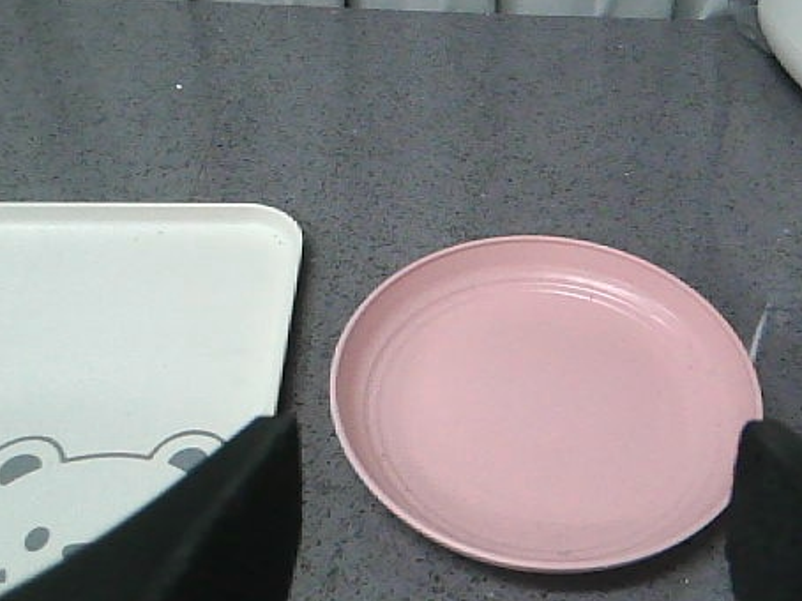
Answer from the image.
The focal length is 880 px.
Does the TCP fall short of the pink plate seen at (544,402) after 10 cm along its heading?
Yes.
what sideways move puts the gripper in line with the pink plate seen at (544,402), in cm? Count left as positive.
-1.3
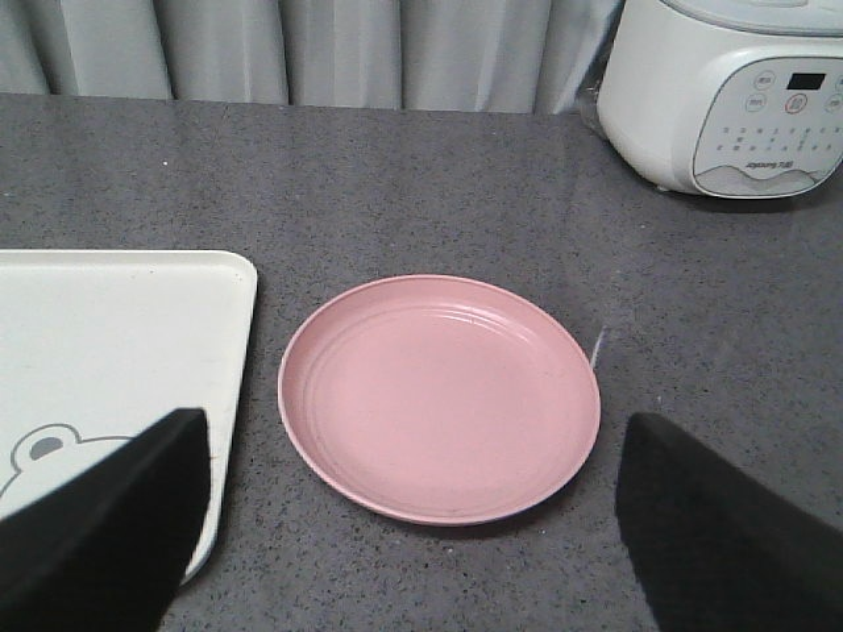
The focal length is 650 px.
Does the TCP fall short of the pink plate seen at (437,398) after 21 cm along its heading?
Yes.
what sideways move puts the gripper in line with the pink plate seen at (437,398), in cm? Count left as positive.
-1.3
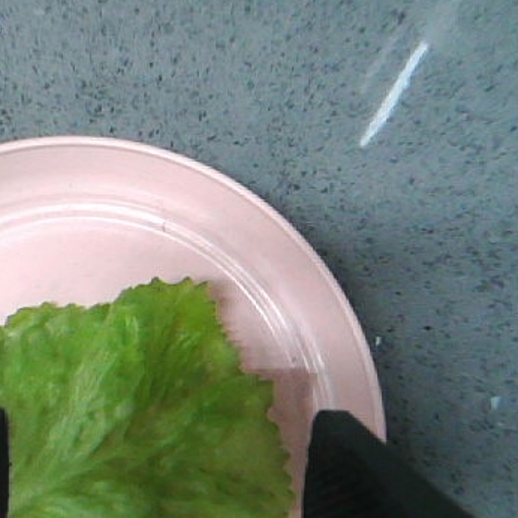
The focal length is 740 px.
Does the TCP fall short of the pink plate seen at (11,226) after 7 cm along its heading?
Yes.
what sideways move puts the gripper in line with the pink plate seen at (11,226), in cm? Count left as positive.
5.3
